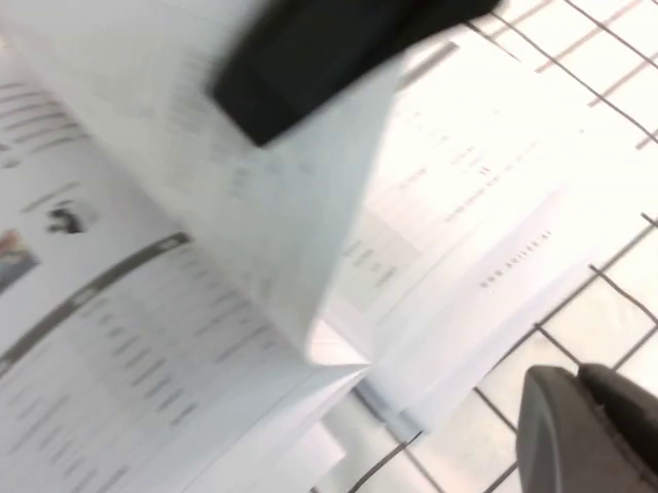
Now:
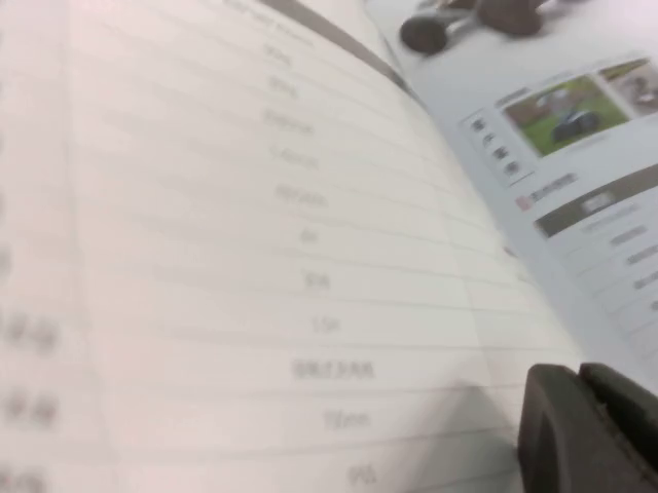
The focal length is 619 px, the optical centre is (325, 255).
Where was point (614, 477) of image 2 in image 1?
on the gripper
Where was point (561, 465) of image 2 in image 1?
on the gripper
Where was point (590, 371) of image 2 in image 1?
on the gripper
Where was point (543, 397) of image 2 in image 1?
on the gripper
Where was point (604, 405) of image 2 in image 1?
on the gripper
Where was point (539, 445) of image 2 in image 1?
on the gripper
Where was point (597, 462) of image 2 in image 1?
on the gripper
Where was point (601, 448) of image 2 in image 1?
on the gripper
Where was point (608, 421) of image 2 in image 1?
on the gripper
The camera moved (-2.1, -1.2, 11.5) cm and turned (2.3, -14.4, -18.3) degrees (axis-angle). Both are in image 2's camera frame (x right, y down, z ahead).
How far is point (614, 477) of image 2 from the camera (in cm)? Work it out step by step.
Match in image 1: it moves with the camera, so can't triangulate
Estimated depth ≈ 7.6 cm
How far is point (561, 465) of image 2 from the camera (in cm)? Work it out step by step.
Match in image 1: it moves with the camera, so can't triangulate
Estimated depth ≈ 8.2 cm
